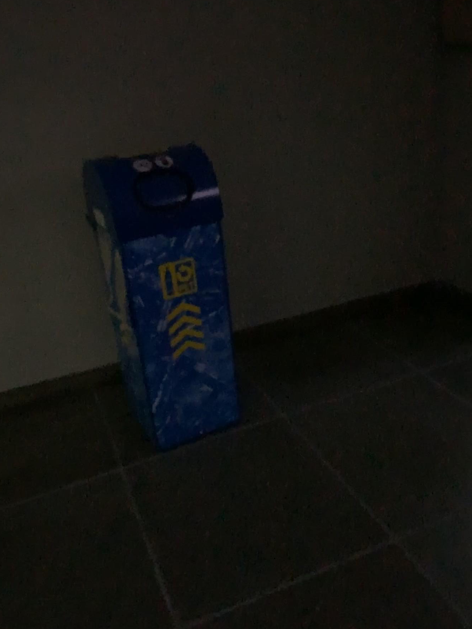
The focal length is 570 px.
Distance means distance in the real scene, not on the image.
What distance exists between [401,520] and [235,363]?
1.16 m

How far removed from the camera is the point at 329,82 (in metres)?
2.64

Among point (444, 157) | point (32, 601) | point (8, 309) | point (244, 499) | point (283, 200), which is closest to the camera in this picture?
point (32, 601)

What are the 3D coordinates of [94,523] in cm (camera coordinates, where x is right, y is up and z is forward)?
(-46, -69, 188)

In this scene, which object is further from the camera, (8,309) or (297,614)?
(8,309)

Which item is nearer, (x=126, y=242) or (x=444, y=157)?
(x=126, y=242)

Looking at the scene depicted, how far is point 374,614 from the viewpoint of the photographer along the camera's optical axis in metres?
1.50

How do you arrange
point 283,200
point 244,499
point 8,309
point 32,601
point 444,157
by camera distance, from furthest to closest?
point 444,157 → point 283,200 → point 8,309 → point 244,499 → point 32,601

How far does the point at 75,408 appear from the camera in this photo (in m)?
2.52

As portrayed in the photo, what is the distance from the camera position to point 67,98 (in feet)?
7.38

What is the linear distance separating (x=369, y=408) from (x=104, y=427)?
1092 mm

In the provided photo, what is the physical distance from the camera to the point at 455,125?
2.90 m

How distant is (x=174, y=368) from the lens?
2.08 metres

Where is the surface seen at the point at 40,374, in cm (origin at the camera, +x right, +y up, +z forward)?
(-89, -27, 262)

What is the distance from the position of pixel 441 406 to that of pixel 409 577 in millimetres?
872

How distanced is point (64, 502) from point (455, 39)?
2.62 metres

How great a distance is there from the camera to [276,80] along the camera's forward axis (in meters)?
2.55

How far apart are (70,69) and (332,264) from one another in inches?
61.2

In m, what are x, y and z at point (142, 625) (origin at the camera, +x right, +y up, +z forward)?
(-0.25, -0.82, 1.52)

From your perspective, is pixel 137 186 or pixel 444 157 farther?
pixel 444 157

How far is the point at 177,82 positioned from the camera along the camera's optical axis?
7.82 ft

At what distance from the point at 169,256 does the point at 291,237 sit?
108 centimetres

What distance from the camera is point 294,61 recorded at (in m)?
2.55
